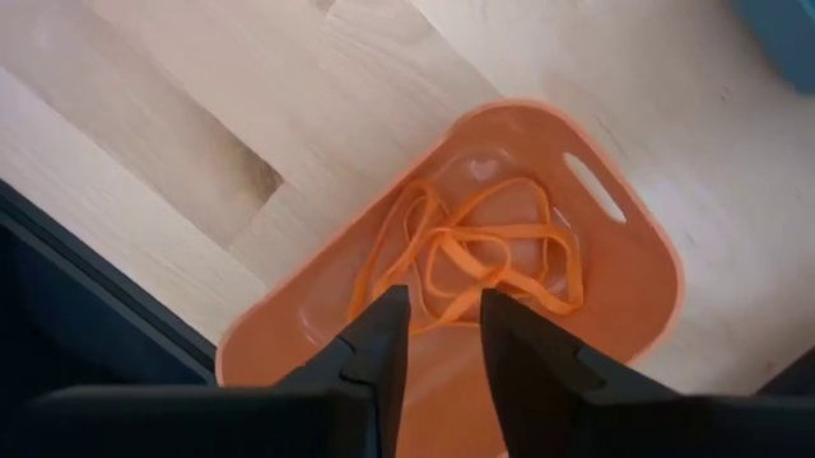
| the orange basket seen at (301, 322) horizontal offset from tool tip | 6.2 centimetres left |
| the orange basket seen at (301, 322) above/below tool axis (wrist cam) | 5.5 centimetres down |
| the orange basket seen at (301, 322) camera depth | 19.8 centimetres |
